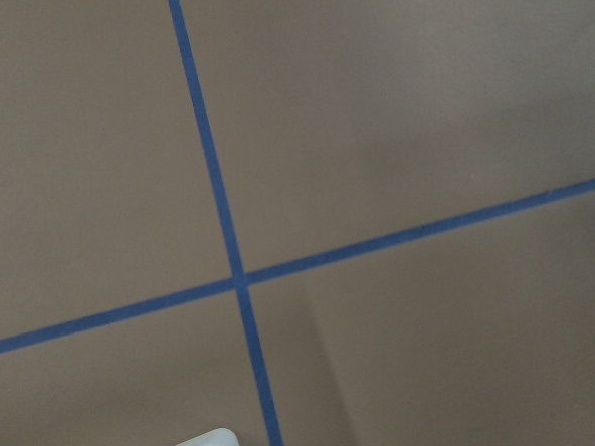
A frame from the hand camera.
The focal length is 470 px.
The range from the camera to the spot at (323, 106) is 40 cm.
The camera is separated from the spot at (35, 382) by 34 cm.
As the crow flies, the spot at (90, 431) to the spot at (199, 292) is 13 cm.
